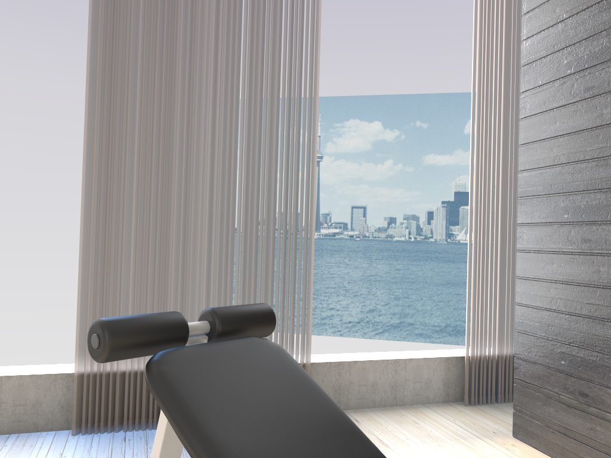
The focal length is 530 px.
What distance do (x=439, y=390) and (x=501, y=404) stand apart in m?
0.37

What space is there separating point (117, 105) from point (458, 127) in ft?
100

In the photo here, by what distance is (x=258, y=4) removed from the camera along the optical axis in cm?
266

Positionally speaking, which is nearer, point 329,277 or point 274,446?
point 274,446

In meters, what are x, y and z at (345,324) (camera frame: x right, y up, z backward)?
(2.40, -5.75, -31.99)

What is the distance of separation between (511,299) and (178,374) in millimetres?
2564

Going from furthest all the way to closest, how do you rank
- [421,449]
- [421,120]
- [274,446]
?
[421,120] → [421,449] → [274,446]

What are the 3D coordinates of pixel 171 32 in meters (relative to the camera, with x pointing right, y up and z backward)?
(-0.64, 0.94, -2.52)

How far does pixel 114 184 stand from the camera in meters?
2.43

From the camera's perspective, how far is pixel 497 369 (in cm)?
305

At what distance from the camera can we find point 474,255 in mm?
3005

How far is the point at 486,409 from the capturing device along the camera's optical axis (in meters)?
2.91

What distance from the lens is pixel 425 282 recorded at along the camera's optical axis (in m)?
31.0

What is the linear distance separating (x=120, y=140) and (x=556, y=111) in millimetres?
1955

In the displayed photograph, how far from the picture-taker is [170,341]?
41.2 inches

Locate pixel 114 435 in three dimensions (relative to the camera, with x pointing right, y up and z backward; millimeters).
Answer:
(-857, -929, -2378)

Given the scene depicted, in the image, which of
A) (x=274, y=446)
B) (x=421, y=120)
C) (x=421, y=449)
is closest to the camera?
(x=274, y=446)

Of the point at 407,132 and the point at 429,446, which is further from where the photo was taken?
the point at 407,132

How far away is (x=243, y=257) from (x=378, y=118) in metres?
30.4

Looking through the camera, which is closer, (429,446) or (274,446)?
(274,446)

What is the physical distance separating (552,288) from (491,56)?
1.46 metres

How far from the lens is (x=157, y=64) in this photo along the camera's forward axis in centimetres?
248

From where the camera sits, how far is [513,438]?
8.20 ft
